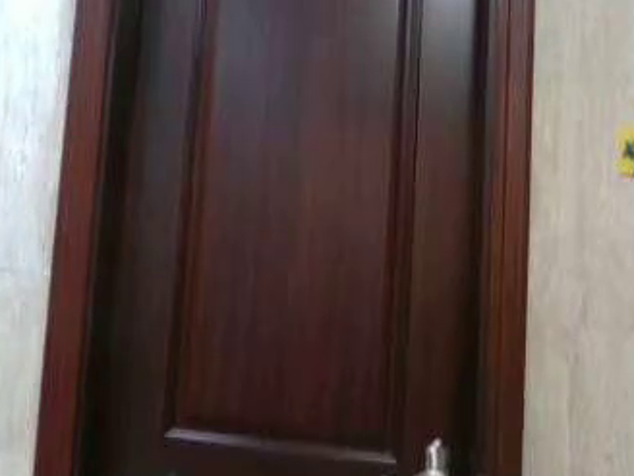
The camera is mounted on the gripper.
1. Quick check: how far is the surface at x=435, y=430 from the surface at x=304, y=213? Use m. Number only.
0.393
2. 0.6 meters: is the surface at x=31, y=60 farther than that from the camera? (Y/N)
Y
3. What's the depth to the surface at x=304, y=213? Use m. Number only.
1.219
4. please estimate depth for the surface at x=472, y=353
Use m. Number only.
1.124
